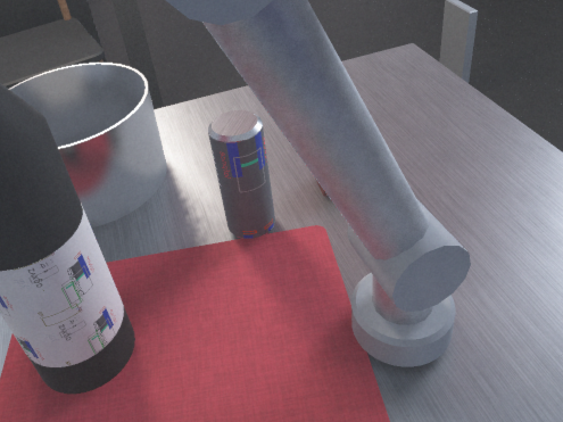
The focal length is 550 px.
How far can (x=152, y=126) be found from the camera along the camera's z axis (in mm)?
650

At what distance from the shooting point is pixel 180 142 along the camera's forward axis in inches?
29.62

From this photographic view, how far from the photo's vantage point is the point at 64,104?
72.9 centimetres

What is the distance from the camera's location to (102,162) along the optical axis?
0.591m

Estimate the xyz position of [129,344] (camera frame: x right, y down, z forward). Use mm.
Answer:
(-136, 118, 495)

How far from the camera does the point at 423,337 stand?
1.471 feet

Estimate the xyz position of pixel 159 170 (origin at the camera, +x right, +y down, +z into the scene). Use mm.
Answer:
(-151, -51, 678)

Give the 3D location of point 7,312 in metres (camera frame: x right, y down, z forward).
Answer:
(-0.204, 0.075, 0.408)

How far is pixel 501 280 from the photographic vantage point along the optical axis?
1.737 feet

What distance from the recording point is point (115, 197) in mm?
625

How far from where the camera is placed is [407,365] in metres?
0.464

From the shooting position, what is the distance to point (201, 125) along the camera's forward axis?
2.558ft
